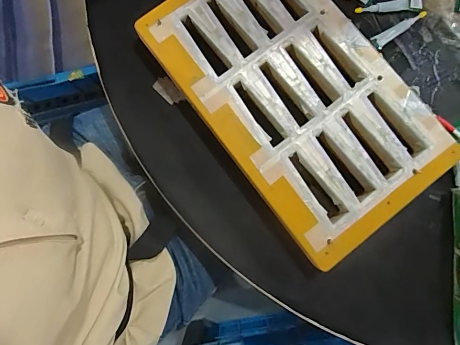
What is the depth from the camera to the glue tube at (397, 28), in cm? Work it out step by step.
Edges: (375, 47), (423, 11)
Real size across the line of sight ≈ 8.5 cm
Size in pixels = sqrt((423 - 375)^2 + (47 - 11)^2) = 60 px
Focal length ≈ 350 px
Depth = focal length * real size / size in pixels = 350 * 8.5 / 60 = 49.6 cm
